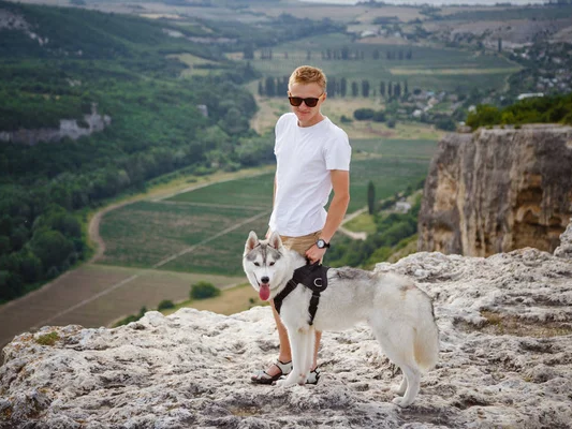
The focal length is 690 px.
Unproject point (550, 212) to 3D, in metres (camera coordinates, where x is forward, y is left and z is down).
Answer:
(25.57, -9.83, -0.06)

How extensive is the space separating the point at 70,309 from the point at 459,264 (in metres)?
51.7

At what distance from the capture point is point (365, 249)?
62185 millimetres

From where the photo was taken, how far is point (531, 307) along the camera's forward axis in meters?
8.97

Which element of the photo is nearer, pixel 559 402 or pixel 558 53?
pixel 559 402

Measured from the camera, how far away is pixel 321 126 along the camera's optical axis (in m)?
6.88

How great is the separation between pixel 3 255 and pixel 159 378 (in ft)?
217

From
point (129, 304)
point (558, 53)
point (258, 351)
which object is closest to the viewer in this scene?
point (258, 351)

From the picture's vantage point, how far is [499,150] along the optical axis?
2772 cm

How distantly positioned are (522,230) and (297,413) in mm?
21480

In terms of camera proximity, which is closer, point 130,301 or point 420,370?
point 420,370

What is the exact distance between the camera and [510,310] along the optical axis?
8926 mm

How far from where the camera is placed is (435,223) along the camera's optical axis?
113ft

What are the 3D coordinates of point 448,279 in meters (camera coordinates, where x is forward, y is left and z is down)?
(10.70, -2.53, 1.01)

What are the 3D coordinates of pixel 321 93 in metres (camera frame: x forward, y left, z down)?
(6.83, -0.35, -1.20)

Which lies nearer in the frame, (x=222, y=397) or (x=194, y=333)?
(x=222, y=397)

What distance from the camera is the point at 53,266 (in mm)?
68097

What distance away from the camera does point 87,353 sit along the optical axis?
8.11 meters

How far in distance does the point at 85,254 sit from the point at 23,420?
6999cm

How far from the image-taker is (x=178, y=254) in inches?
2953

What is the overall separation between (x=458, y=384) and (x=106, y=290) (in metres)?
59.0

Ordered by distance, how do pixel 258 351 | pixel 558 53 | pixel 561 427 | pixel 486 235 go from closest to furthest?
pixel 561 427, pixel 258 351, pixel 486 235, pixel 558 53

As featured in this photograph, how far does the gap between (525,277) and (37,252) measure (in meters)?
67.2
